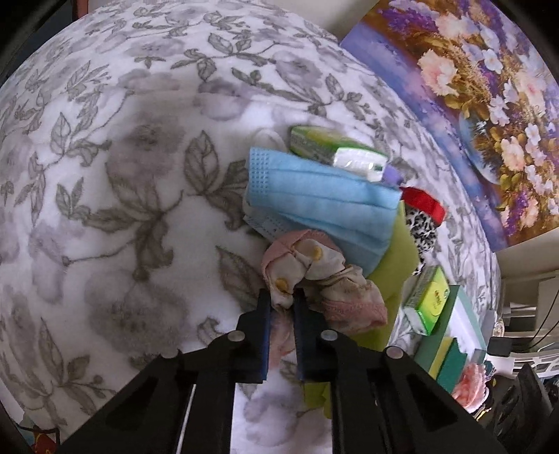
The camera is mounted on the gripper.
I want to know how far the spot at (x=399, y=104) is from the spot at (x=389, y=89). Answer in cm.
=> 3.2
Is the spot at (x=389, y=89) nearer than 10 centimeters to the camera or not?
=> no
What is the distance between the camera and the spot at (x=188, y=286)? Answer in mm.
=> 121
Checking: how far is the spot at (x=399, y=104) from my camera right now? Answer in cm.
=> 25.5
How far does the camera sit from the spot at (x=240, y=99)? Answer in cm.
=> 15.2
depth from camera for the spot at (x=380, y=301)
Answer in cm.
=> 10.7
